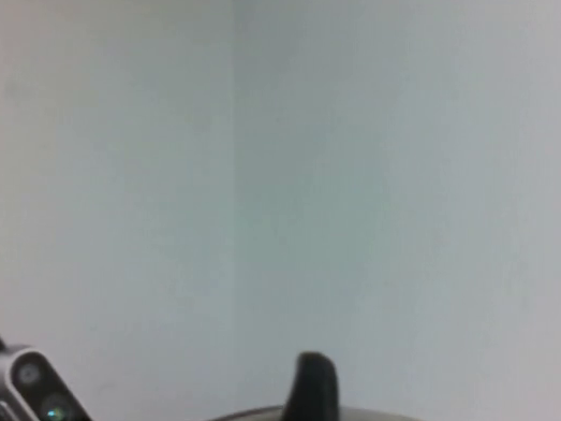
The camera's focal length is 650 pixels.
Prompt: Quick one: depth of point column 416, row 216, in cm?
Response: About 61.2 centimeters

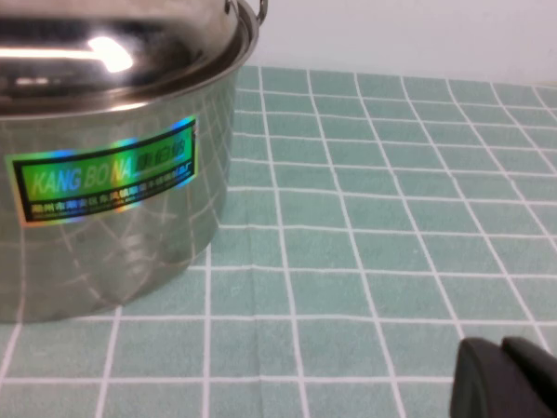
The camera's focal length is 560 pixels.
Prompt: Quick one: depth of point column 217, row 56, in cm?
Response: About 26.8 centimeters

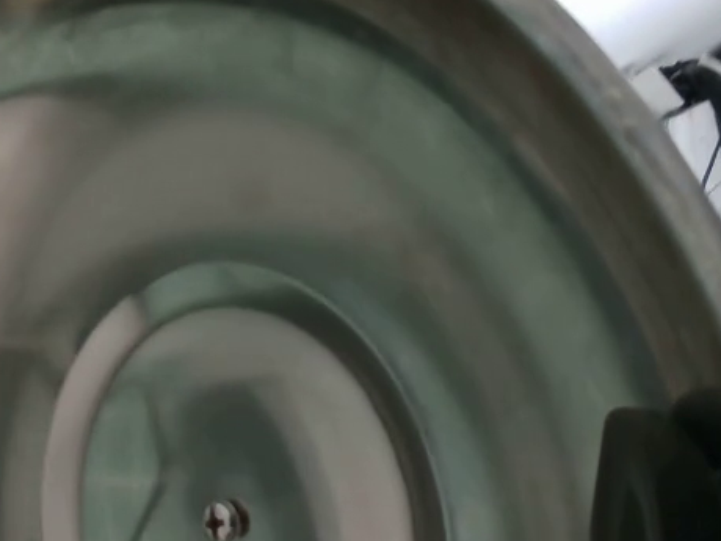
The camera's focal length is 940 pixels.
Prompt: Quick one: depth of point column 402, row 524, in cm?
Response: About 19.5 centimeters

